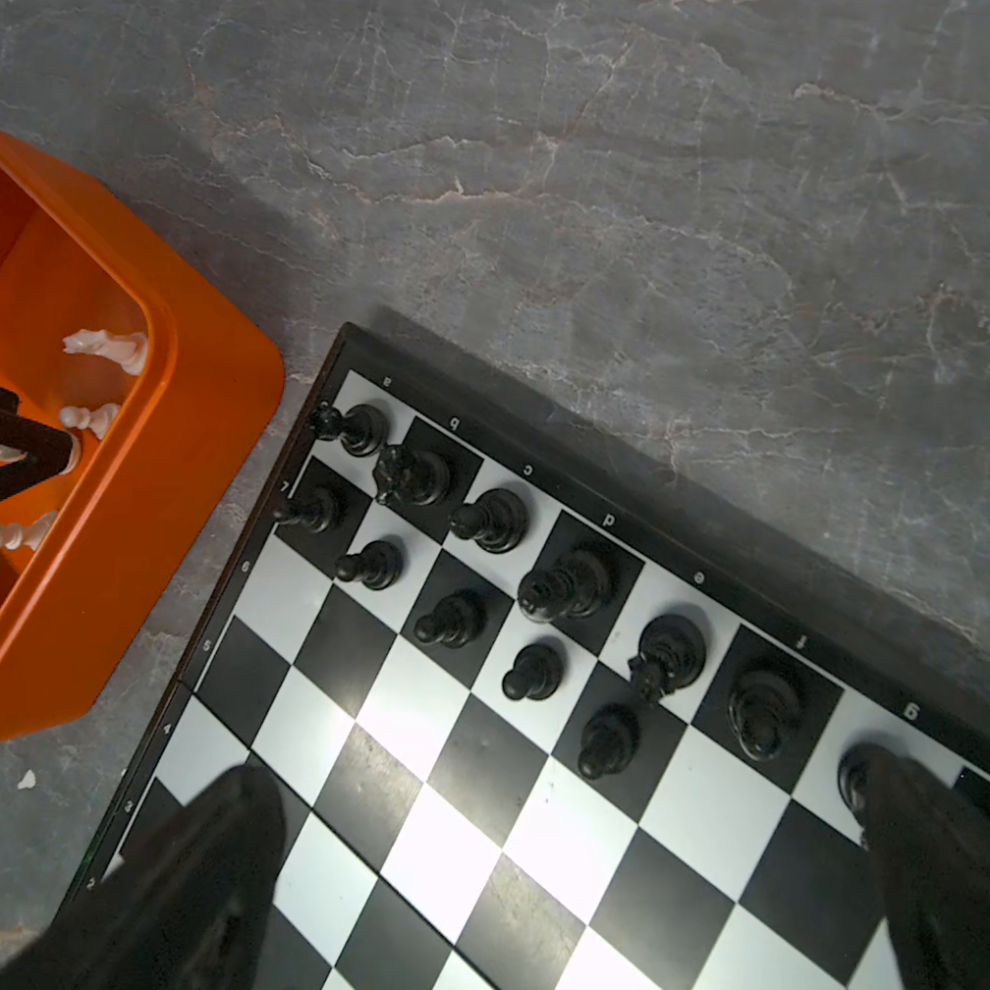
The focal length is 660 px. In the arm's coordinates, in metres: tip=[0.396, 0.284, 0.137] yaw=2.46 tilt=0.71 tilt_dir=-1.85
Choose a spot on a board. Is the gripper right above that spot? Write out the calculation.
Board: at (476, 881)
Spot straight below the gripper: (653, 693)
Error right in the image ~ -0.065 m
Error up in the image ~ -0.063 m
Image right, in the arm's axes = (cos(yaw), sin(yaw)) = (cos(2.46), sin(2.46)) = (-0.777, 0.630)
Image up, in the arm's axes = (-sin(yaw), cos(yaw)) = (-0.630, -0.777)
Move = error right * image right + error up * image up = -0.065 * (-0.777, 0.630) + (-0.063) * (-0.630, -0.777) = (0.090, 0.008) m
New position = tip + move = (0.396, 0.284) + (0.090, 0.008) = (0.486, 0.292) m
Length of the move = sqrt(0.090**2 + 0.008**2) = 0.090 m
Lined up (within 0.02 m)? 0.090 >= 0.02, so no
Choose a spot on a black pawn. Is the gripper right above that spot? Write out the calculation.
Black pawn: at (535, 673)
Spot straight below the gripper: (653, 693)
Error right in the image ~ -0.042 m
Error up in the image ~ -0.002 m
Image right, in the arm's axes = (cos(yaw), sin(yaw)) = (cos(2.46), sin(2.46)) = (-0.777, 0.630)
Image up, in the arm's axes = (-sin(yaw), cos(yaw)) = (-0.630, -0.777)
Move = error right * image right + error up * image up = -0.042 * (-0.777, 0.630) + (-0.002) * (-0.630, -0.777) = (0.034, -0.025) m
New position = tip + move = (0.396, 0.284) + (0.034, -0.025) = (0.430, 0.259) m
Length of the move = sqrt(0.034**2 + (-0.025)**2) = 0.042 m
Lined up (within 0.02 m)? 0.042 >= 0.02, so no
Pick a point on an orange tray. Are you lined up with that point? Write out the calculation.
Orange tray: at (18, 607)
Spot straight below the gripper: (653, 693)
Error right in the image ~ -0.221 m
Error up in the image ~ 0.014 m
Image right, in the arm's axes = (cos(yaw), sin(yaw)) = (cos(2.46), sin(2.46)) = (-0.777, 0.630)
Image up, in the arm's axes = (-sin(yaw), cos(yaw)) = (-0.630, -0.777)
Move = error right * image right + error up * image up = -0.221 * (-0.777, 0.630) + 0.014 * (-0.630, -0.777) = (0.163, -0.150) m
New position = tip + move = (0.396, 0.284) + (0.163, -0.150) = (0.559, 0.134) m
Length of the move = sqrt(0.163**2 + (-0.150)**2) = 0.222 m
Lined up (within 0.02 m)? 0.222 >= 0.02, so no
